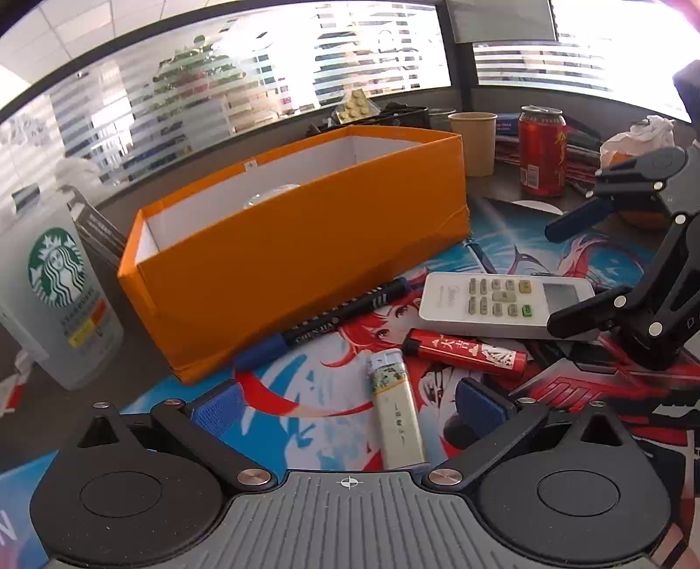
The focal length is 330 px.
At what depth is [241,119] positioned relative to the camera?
1.368ft

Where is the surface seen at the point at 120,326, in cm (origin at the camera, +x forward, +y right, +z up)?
(31.3, -27.0, -2.9)

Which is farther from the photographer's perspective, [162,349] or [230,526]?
[162,349]

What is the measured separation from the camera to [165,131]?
36.0 centimetres

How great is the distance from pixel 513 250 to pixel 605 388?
6.46 inches

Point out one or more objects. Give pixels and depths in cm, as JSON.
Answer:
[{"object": "cream lighter", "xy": [396, 416], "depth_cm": 17.0}, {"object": "orange box", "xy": [298, 245], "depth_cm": 21.8}, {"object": "white remote", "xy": [503, 300], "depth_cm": 20.9}]

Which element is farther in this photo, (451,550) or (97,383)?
(97,383)

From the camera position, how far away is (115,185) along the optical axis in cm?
35.0

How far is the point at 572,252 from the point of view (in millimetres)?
261

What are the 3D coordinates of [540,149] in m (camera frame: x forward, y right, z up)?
(0.320, 0.233, 0.187)

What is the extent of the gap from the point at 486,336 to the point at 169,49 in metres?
0.52

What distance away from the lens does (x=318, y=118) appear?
0.47 metres

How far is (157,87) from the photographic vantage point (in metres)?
0.32

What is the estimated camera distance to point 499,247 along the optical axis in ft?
0.95

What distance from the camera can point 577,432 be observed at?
0.07 meters

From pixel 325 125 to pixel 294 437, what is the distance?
446 millimetres

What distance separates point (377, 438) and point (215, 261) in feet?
0.48

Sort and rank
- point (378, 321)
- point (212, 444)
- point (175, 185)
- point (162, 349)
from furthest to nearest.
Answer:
point (175, 185) → point (378, 321) → point (162, 349) → point (212, 444)
